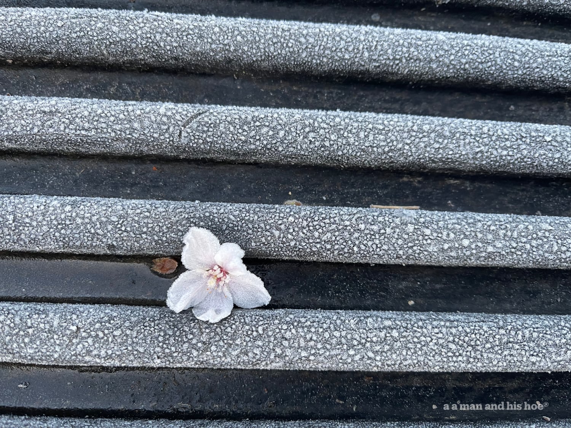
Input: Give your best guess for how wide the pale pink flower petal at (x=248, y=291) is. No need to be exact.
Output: Something like 1 centimetre.
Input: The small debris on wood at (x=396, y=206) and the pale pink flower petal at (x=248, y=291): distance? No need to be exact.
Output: My estimate is 6 centimetres.
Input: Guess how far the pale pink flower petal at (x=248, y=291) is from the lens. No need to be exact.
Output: Around 12 centimetres.
